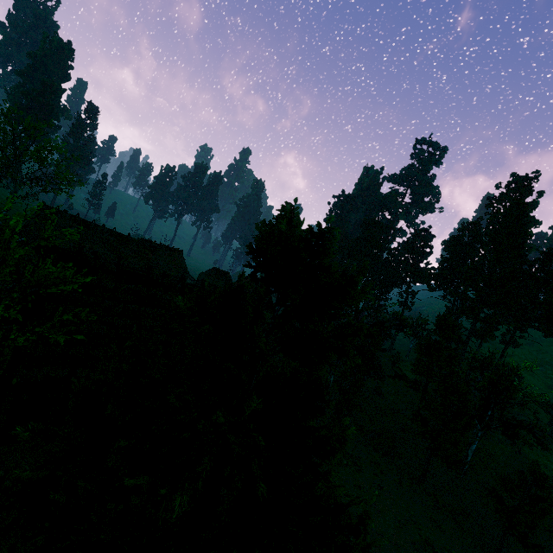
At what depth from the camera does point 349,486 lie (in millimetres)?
18250

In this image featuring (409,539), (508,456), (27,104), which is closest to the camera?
(409,539)

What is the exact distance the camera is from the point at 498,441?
2944 centimetres

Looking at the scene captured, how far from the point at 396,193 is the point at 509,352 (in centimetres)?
4854

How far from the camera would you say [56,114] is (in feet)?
235

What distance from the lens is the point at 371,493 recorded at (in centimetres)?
1833

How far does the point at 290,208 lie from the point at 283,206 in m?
0.13

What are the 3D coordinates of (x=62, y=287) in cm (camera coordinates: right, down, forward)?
(-772, 39, 998)

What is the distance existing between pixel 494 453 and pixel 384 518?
19408mm

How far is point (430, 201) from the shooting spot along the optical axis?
75.7 metres

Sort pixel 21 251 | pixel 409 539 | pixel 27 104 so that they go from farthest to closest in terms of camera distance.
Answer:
1. pixel 27 104
2. pixel 409 539
3. pixel 21 251

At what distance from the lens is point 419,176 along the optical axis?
260ft

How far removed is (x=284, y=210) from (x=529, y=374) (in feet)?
244

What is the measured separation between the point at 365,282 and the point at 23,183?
6123 centimetres

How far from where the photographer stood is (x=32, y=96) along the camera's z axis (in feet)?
227

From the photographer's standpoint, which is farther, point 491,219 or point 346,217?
point 346,217

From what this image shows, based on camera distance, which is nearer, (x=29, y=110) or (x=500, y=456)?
(x=500, y=456)

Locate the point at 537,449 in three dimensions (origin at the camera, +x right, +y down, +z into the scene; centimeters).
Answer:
(2774, 1844, 2944)

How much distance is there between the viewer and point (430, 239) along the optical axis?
214 feet

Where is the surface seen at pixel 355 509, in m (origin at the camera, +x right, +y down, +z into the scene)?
(4.68, 13.78, 16.36)

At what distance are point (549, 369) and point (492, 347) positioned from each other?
35.0 ft

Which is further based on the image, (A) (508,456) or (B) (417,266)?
(B) (417,266)

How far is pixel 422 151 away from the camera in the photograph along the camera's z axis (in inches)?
3140
